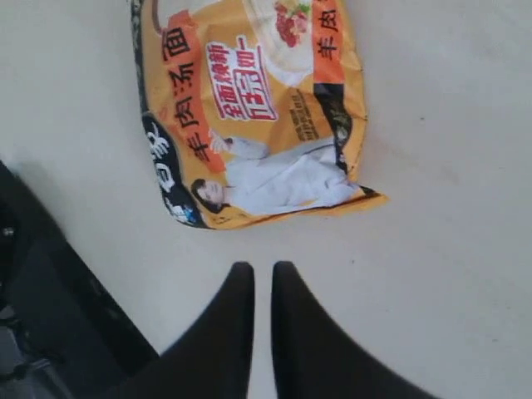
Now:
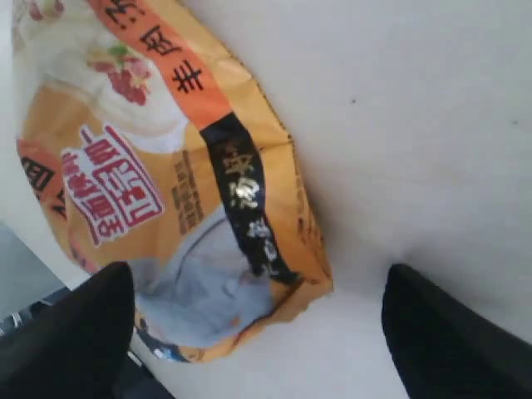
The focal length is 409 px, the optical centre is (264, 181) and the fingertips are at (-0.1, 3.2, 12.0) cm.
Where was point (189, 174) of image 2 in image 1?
[304, 106]
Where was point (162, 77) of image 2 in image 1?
[311, 38]
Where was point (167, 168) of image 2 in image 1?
[283, 94]
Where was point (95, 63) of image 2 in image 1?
[279, 4]
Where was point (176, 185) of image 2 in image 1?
[293, 109]
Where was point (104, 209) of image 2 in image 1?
[230, 97]
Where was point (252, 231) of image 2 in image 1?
[341, 159]
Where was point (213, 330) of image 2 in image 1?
[283, 203]
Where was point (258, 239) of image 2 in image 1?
[344, 164]
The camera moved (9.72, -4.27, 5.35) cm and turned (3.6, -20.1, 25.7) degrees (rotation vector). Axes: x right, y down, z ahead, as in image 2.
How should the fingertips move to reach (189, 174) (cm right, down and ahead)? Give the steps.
In image 1: (304, 106)
Lens distortion: small
Corrected for the turn = (304, 106) rotated by (-3.6, 20.1, -25.7) degrees = (419, 82)
Parallax in x = 419 - 189 = 230 px
Pixels from centre = 419 - 264 = 155 px
Depth = (focal length × move right - pixels from centre × move ahead) / parallax = (409 × 9.72 - 155 × 5.35) / 230 = (3975.48 - 829.25) / 230 = 3146.23 / 230 = 13.7 cm
Right of the camera = (x - centre x) × depth / focal length = (189 - 264) × 13.7 / 409 = -2.5 cm
Down from the camera = (y - centre y) × depth / focal length = (174 - 181) × 13.7 / 409 = -0.2 cm
From the fingertips = (right, down, depth) - fingertips = (-2.5, -0.2, 13.7) - (-0.1, 3.2, 12.0) = (-2.4, -3.4, 1.7) cm
Between the fingers? no
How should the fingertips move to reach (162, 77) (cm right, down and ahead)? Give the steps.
In image 1: (311, 38)
Lens distortion: small
Corrected for the turn = (311, 38) rotated by (-3.6, 20.1, -25.7) degrees = (392, 16)
Parallax in x = 392 - 162 = 230 px
Pixels from centre = 392 - 264 = 128 px
Depth = (focal length × move right - pixels from centre × move ahead) / parallax = (409 × 9.72 - 128 × 5.35) / 230 = (3975.48 - 684.8) / 230 = 3290.68 / 230 = 14.3 cm
Right of the camera = (x - centre x) × depth / focal length = (162 - 264) × 14.3 / 409 = -3.6 cm
Down from the camera = (y - centre y) × depth / focal length = (77 - 181) × 14.3 / 409 = -3.6 cm
From the fingertips = (right, down, depth) - fingertips = (-3.6, -3.6, 14.3) - (-0.1, 3.2, 12.0) = (-3.5, -6.8, 2.3) cm
Between the fingers? no
